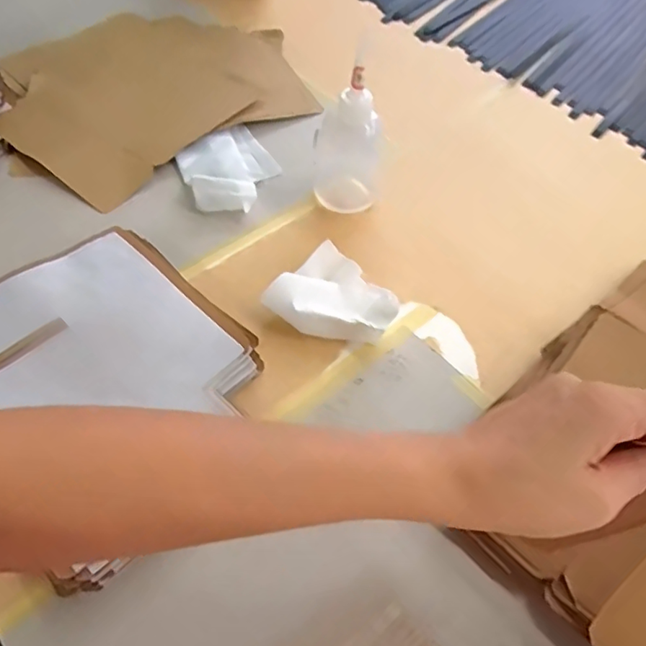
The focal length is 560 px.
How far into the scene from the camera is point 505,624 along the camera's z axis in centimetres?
35.4

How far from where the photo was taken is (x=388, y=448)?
0.812ft

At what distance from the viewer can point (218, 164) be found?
59.4 centimetres

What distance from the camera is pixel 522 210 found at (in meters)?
0.59

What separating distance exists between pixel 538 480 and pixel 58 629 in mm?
301

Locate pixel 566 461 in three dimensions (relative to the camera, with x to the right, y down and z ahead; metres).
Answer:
(0.104, 0.059, 0.234)

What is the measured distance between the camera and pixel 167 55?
2.228ft

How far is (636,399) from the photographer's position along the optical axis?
23.6 centimetres

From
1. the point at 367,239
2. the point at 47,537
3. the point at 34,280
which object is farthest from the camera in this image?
the point at 367,239

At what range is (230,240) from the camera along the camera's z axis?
1.769ft

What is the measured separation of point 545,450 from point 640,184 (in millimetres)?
498

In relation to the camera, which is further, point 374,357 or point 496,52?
point 496,52

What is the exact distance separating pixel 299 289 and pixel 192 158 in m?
0.22

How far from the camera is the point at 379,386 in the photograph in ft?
1.49

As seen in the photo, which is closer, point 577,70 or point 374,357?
point 374,357

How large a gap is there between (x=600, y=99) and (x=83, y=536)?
73.6 centimetres

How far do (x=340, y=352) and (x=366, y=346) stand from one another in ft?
0.08

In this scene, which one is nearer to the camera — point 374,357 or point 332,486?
point 332,486

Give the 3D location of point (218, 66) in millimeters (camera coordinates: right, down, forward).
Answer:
(-123, -304, 671)

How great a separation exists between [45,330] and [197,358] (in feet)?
0.40

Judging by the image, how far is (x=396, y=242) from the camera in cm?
56.1

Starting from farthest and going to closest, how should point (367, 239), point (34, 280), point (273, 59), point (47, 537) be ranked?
point (273, 59)
point (367, 239)
point (34, 280)
point (47, 537)

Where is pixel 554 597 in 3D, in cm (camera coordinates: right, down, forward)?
(14.8, 17.6, 34.9)
